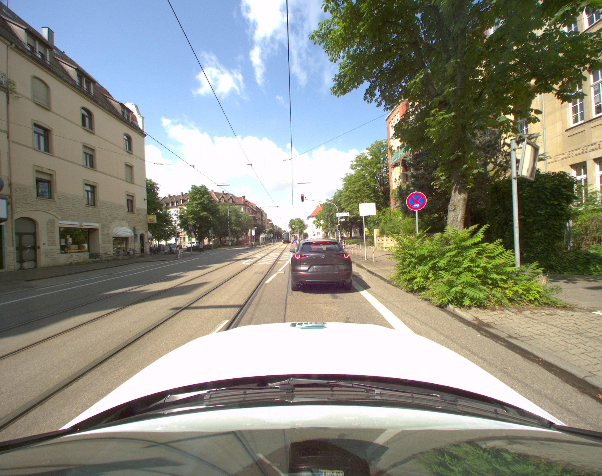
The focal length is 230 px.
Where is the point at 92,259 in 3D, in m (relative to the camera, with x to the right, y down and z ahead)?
(-19.30, 2.09, 20.43)

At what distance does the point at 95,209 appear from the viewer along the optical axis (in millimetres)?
21074

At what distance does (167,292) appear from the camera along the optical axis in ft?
22.6

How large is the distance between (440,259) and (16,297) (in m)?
14.2

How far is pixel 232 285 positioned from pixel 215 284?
0.71m

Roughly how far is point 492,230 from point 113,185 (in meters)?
31.2

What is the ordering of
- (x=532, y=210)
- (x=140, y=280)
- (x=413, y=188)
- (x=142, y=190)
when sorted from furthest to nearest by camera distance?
(x=142, y=190) → (x=413, y=188) → (x=140, y=280) → (x=532, y=210)

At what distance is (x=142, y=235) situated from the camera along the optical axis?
91.2 feet

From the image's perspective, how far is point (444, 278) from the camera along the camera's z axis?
4.73 meters

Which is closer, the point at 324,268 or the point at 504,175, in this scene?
the point at 324,268

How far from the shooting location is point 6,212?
424 inches

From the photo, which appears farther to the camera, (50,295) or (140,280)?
(140,280)

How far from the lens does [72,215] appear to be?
61.8ft

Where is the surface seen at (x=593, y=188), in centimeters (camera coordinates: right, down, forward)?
(1314, -217, 1026)

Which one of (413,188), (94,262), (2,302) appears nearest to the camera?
(2,302)

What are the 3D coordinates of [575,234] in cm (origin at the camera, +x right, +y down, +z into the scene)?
(1079, -10, 898)

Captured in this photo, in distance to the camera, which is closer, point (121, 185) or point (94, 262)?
point (94, 262)

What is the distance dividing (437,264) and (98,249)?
27.7 meters

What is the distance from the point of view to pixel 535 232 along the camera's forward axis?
22.5 feet

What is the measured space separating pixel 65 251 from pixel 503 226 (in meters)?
28.1

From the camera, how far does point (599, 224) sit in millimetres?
8896

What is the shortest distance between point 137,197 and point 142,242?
5.40 metres

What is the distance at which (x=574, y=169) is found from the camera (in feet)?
36.3
